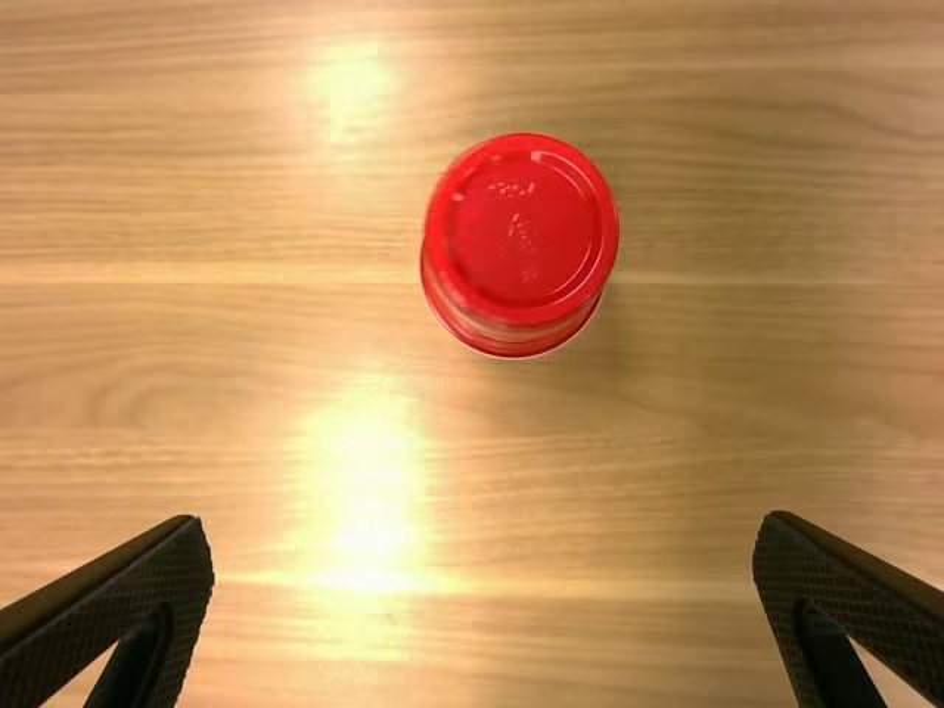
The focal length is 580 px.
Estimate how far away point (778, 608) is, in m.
0.076
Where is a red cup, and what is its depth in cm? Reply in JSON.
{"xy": [522, 220], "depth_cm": 18.2}
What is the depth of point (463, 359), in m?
0.297
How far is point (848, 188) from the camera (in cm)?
28.5
